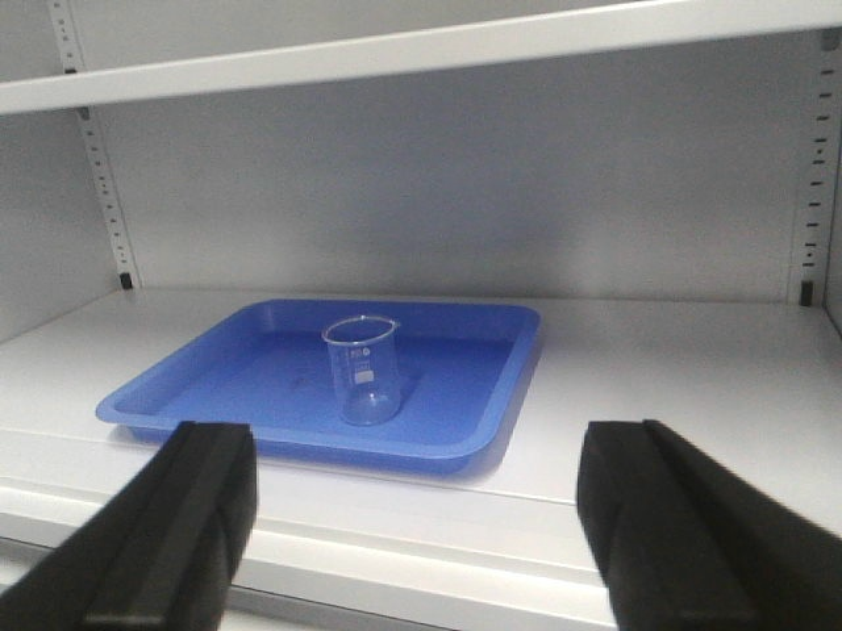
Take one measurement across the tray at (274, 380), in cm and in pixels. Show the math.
Actual span ≈ 33.6 cm
Endpoints: (140, 375), (520, 390)
Apparent span = √((520 − 140)² + (390 − 375)²) = 380 px
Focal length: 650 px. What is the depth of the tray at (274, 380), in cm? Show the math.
Distance from the camera = focal length × actual span / apparent span = 650 × 33.6 / 380 = 57.5 cm
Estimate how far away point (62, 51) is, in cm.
84.7
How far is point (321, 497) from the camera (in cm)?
44.7
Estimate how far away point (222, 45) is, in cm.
79.3
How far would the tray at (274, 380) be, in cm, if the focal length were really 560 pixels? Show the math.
Distance from the camera = focal length × actual span / apparent span = 560 × 33.6 / 380 = 49.5 cm
